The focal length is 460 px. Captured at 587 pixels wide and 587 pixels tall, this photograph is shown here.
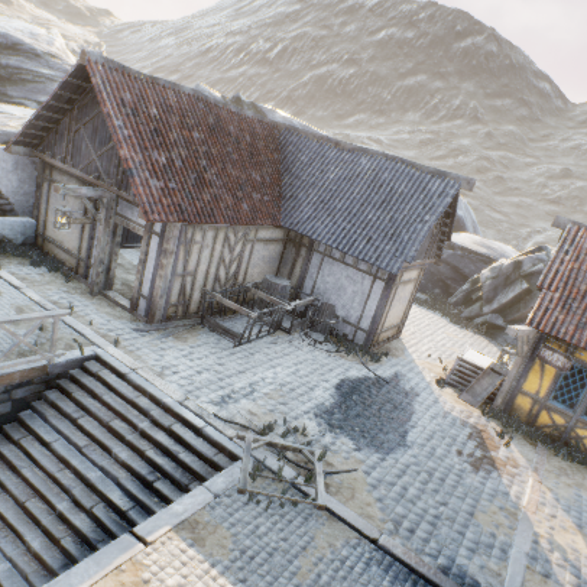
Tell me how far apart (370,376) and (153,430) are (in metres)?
6.56

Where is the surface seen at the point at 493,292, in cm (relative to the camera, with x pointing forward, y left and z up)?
(2176, -968, 1)

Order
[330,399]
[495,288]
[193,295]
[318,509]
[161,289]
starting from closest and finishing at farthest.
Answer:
[318,509], [330,399], [161,289], [193,295], [495,288]

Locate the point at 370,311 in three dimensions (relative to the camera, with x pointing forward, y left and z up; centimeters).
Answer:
(1481, -253, -60)

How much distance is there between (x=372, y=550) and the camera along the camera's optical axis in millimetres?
7276

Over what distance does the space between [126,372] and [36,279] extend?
5.17m

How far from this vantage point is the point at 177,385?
10.2 m

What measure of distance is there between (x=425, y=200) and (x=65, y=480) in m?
11.9

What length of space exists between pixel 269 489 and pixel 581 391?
9.16 meters

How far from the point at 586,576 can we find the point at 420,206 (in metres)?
10.2

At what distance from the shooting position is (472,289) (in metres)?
23.2

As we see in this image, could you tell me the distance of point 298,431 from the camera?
9729 mm

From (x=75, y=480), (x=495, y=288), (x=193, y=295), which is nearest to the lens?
(x=75, y=480)

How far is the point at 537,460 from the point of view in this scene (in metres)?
11.4

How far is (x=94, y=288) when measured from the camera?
1323cm

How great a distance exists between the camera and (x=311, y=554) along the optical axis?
22.6ft

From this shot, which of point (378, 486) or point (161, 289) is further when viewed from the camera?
point (161, 289)

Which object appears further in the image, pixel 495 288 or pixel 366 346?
pixel 495 288

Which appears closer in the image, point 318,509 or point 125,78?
point 318,509

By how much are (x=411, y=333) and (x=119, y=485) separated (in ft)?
41.8

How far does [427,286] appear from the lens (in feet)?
84.0

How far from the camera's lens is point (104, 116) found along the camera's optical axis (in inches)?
480

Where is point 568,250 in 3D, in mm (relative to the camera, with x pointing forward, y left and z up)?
(13024, -8002, 1224)
